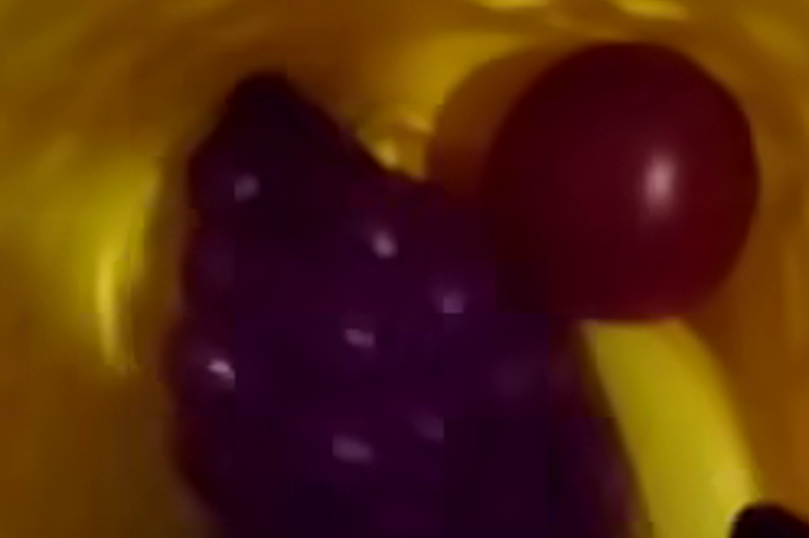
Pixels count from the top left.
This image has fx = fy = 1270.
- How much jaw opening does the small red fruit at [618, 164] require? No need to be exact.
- about 0.05 m
